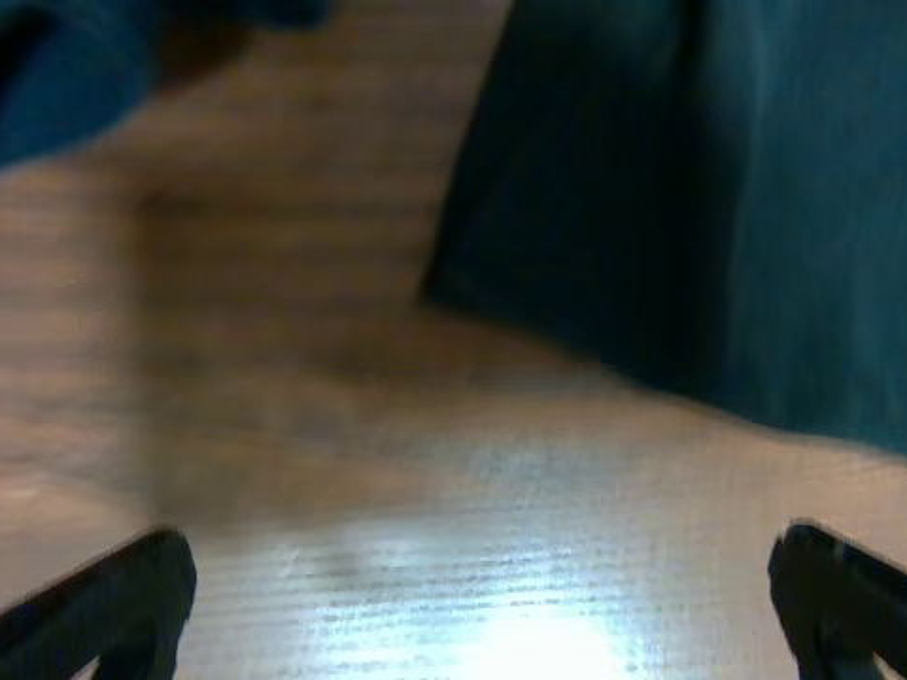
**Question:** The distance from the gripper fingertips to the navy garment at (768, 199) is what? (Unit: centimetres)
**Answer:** Around 10.0 centimeters, I'd say.

